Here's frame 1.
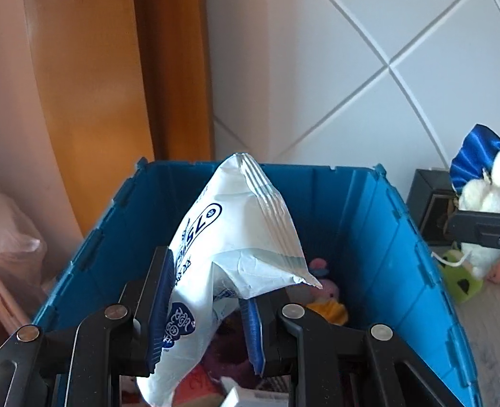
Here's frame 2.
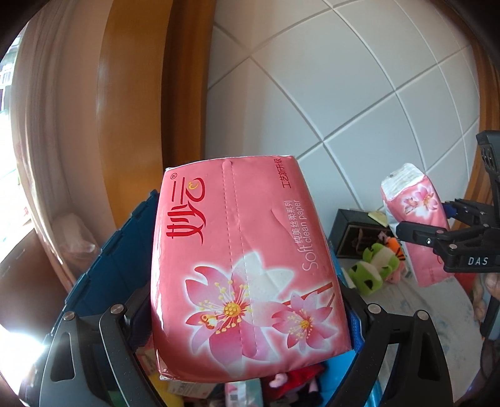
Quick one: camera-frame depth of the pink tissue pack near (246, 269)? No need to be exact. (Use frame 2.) Seen from the camera, the pink tissue pack near (246, 269) lies at a depth of 9 cm.
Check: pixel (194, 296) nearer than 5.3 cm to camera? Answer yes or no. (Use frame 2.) No
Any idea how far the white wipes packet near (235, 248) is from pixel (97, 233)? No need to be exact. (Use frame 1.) The white wipes packet near (235, 248) and pixel (97, 233) sit about 28 cm from each other.
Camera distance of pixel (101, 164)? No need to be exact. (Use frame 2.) The estimated depth of pixel (101, 164) from the camera is 60 cm.
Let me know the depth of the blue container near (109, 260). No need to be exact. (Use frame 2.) From where the picture was taken, the blue container near (109, 260) is about 26 cm away.
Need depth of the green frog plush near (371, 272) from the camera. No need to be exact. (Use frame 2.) Relative to the camera, the green frog plush near (371, 272) sits at a depth of 55 cm.
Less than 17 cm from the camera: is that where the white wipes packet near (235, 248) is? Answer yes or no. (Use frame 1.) Yes
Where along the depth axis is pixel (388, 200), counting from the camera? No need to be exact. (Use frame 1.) Measured from the camera, pixel (388, 200) is 40 cm away.
